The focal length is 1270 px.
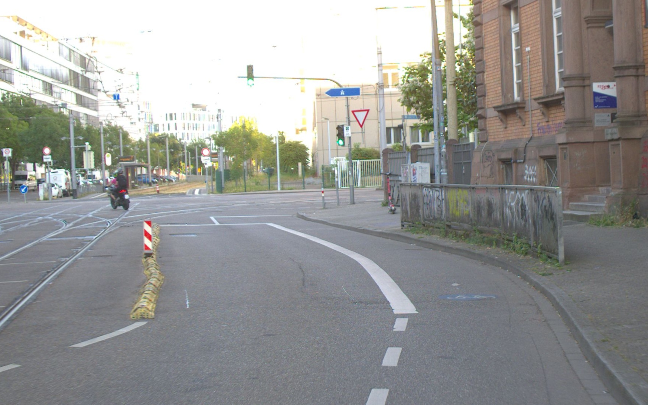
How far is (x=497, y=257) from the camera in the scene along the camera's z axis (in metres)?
20.3

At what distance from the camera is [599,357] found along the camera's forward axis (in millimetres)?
9945

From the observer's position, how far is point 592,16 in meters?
24.8

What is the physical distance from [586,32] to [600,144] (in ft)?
7.14

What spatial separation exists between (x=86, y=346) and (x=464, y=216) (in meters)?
13.8

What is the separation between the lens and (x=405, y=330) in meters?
12.3

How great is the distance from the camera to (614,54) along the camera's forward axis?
2471 centimetres

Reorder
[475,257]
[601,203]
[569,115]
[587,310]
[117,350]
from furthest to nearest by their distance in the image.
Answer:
[569,115]
[601,203]
[475,257]
[587,310]
[117,350]

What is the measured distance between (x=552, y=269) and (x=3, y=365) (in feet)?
29.6

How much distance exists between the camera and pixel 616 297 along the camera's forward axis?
13599mm

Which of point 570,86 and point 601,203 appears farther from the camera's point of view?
point 570,86

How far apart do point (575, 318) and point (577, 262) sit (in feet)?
17.2

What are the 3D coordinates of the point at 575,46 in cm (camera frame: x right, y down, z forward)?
(491, -302, 2490)

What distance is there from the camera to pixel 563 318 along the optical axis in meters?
13.1

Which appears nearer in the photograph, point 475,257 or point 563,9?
point 475,257

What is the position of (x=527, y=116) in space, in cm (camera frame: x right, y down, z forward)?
(464, -195, 2900)

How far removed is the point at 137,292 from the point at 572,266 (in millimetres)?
5811

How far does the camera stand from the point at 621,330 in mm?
11108

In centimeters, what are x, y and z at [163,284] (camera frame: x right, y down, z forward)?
(-216, 109, 1712)

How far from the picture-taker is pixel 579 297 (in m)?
14.1

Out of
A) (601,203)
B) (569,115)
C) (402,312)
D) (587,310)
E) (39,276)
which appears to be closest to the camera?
(587,310)

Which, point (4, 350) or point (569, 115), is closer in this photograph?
point (4, 350)

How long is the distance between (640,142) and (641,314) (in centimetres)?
1057
